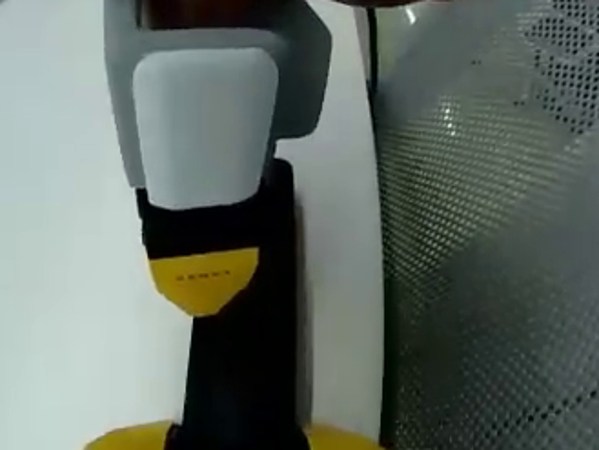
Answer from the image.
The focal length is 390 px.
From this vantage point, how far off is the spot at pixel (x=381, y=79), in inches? 9.2 inches
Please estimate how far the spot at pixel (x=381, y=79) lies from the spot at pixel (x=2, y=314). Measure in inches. 9.8 inches
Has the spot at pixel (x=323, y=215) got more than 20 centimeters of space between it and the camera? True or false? false
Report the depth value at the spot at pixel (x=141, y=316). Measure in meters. 0.136 meters
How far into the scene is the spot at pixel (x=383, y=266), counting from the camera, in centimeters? 16.9 centimeters
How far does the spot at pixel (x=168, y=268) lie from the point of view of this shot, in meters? 0.084 meters
